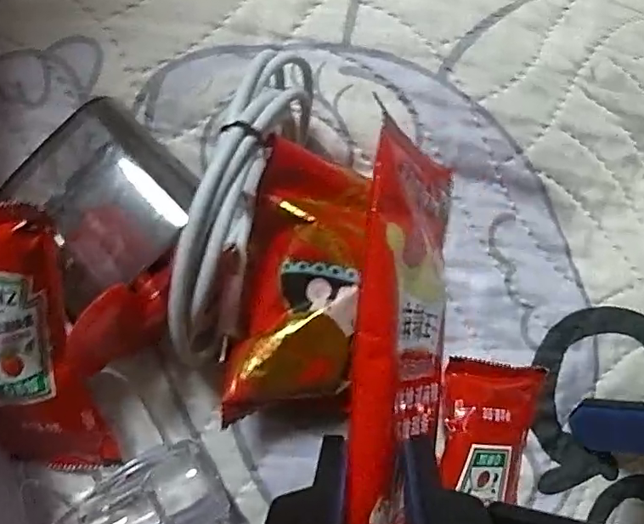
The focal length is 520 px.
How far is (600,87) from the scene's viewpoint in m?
0.18

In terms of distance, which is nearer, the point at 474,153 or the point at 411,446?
the point at 411,446

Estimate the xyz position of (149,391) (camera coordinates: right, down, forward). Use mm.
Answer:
(-49, 35, 139)

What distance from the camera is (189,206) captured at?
0.464ft

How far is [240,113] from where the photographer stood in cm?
15.0

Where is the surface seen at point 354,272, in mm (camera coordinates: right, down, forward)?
(9, 3, 137)

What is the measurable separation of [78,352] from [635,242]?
18.8 cm

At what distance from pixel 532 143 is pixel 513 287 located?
0.170 feet

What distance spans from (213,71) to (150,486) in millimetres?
125

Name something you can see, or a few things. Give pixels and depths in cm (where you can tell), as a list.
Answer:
- big red snack packet (396, 304)
- coiled white cable (230, 238)
- shiny grey pouch (105, 204): 13.9 cm

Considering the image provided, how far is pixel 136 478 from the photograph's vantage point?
0.439 ft

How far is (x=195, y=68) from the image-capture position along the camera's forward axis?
0.15 metres

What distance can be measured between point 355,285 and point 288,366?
27 millimetres

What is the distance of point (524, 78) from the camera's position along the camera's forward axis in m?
0.17

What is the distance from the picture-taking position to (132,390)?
0.453 ft

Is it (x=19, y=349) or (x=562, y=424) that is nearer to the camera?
(x=19, y=349)

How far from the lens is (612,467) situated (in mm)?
157
